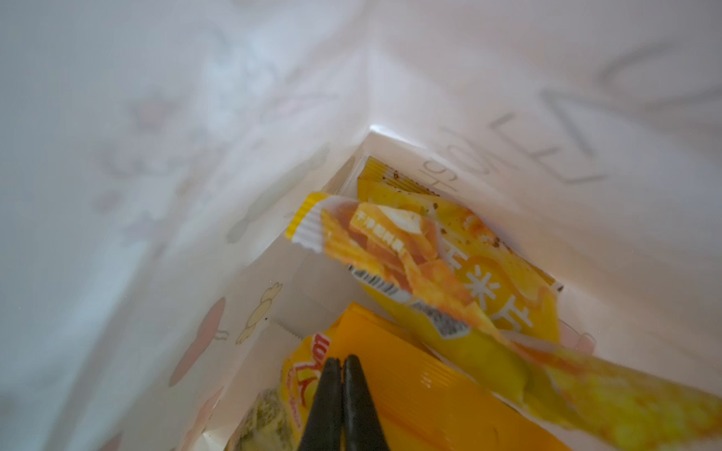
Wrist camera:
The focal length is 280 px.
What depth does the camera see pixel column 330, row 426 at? Estimated at 6.6 centimeters.
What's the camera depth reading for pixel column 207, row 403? Approximately 16.5 centimeters.
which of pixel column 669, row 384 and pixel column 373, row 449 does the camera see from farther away Pixel column 669, row 384 is the more distant one.
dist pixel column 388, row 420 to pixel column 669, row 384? 8.4 centimeters
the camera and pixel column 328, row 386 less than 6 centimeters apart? nope
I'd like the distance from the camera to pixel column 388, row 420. The camera is 9.0 centimeters from pixel column 388, row 420.
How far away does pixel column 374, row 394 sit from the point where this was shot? 9.1 centimeters.
